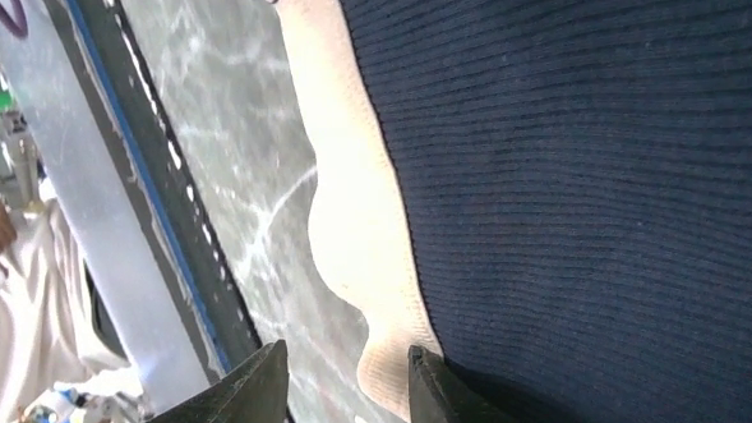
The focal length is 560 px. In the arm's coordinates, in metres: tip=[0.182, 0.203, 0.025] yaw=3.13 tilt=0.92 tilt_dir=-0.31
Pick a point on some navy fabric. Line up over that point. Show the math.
Navy fabric: pixel (641, 132)
Going straight down, the gripper lands at: (378, 341)
Offset right in the image ≈ 0.054 m
Offset up in the image ≈ 0.076 m
Image right, in the arm's axes = (cos(yaw), sin(yaw)) = (cos(3.13), sin(3.13)) = (-1.000, 0.012)
Image up, in the arm's axes = (-sin(yaw), cos(yaw)) = (-0.012, -1.000)
Move = offset right · image right + offset up · image up = 0.054 · (-1.000, 0.012) + 0.076 · (-0.012, -1.000) = (-0.055, -0.075) m
Goal = tip + move = (0.182, 0.203) + (-0.055, -0.075) = (0.127, 0.128) m
Distance to move = √((-0.055)² + (-0.075)²) = 0.093 m
Lined up before moving (within 0.02 m)? 0.093 ≥ 0.02, so no
